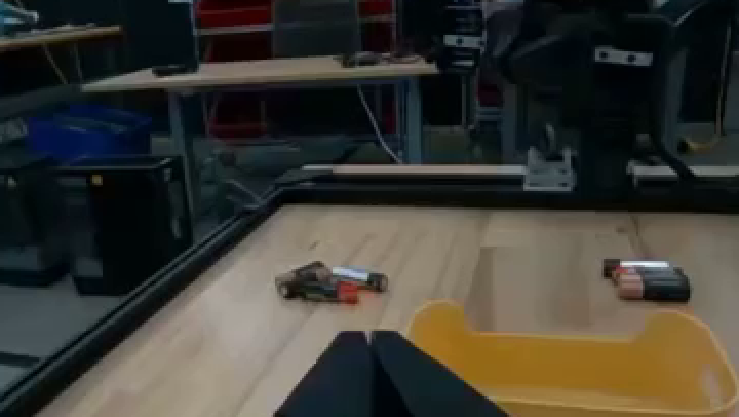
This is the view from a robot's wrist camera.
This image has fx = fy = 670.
How far back from the lens is pixel x=524, y=216? Answer in centimeters. Leave out the unit.
72.7

Distance, pixel x=306, y=9 to pixel x=395, y=263? Answer in centimeters. Leave out the unit.
310.9

How far away does pixel x=596, y=231 sit from the point where this was shot? Answer in centimeters. Leave out the unit.
67.4

What's the camera-distance offset of pixel x=306, y=9 beyond pixel x=395, y=263? Answer in centimeters. Leave out the unit.
289.1

Need the farther of pixel x=672, y=327 and pixel x=306, y=91 from the camera.
pixel x=306, y=91

Judge whether pixel x=514, y=381 lies more than 20 cm away from the camera.
yes

